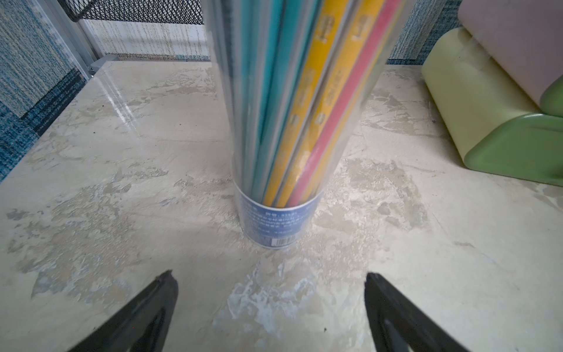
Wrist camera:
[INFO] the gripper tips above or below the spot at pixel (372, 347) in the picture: above
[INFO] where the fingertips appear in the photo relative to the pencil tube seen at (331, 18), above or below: below
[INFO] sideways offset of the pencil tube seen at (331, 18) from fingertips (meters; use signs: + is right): +0.015
